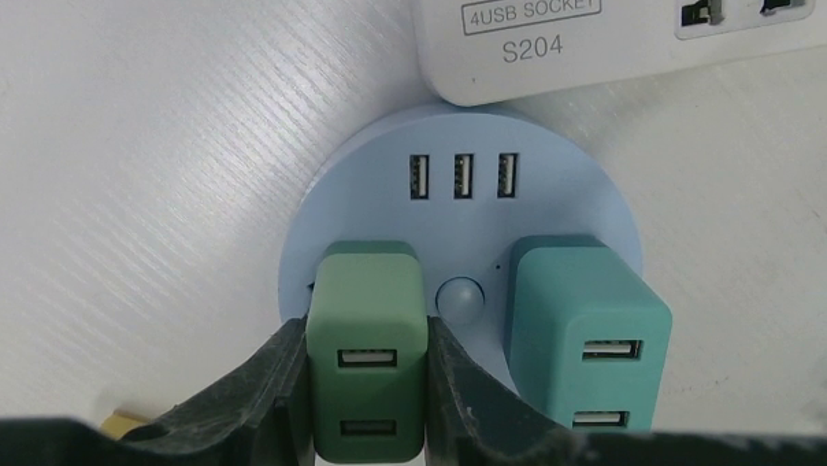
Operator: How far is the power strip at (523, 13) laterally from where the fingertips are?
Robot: Right: 0.034 m
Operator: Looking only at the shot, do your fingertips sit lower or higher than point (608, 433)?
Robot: Higher
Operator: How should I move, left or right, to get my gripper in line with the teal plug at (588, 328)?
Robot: Right
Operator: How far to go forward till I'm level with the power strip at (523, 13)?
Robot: 0.045 m
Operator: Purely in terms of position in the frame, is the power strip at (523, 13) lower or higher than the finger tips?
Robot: Higher
